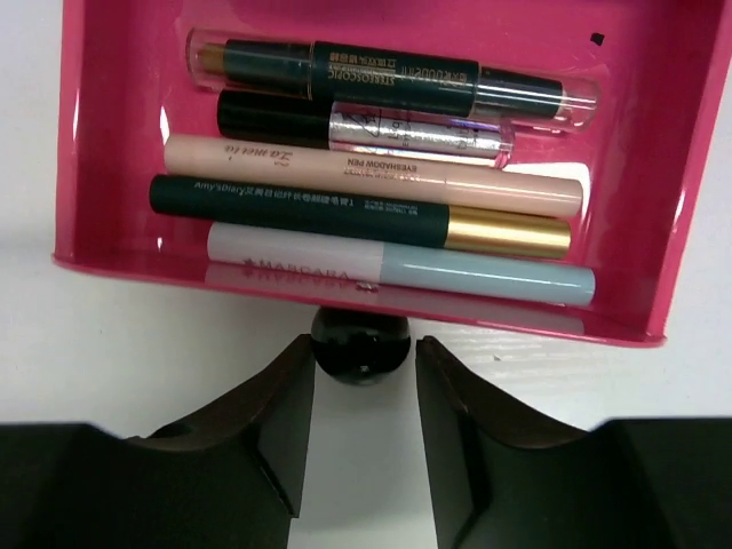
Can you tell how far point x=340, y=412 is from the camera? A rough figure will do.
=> Looks like 16 centimeters.
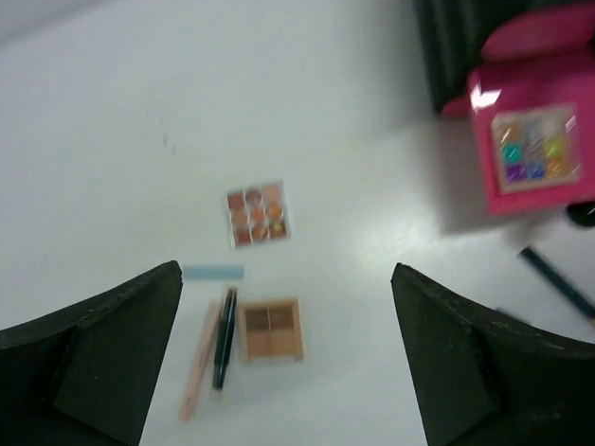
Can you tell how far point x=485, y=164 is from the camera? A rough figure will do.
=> Looks like 34 centimeters.
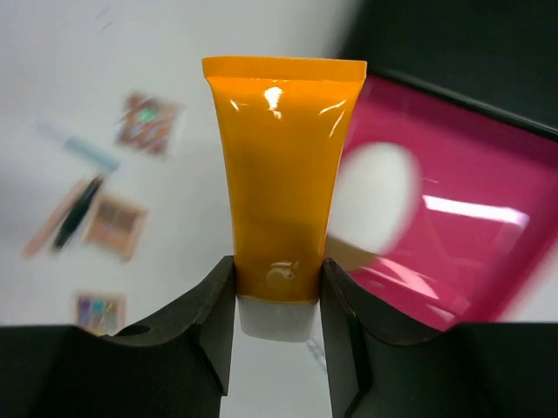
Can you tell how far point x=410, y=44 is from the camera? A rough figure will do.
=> Looks like 19 centimeters.
